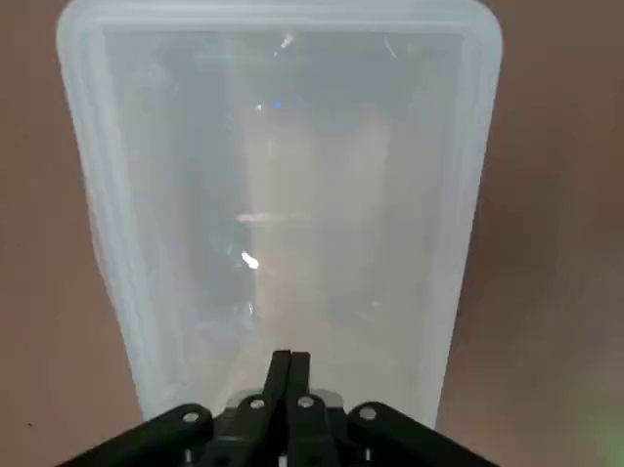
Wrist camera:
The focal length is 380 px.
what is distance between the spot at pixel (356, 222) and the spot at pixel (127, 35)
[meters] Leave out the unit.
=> 0.178
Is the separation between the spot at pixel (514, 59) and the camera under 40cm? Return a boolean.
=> true
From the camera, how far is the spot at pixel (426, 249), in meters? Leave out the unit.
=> 0.272
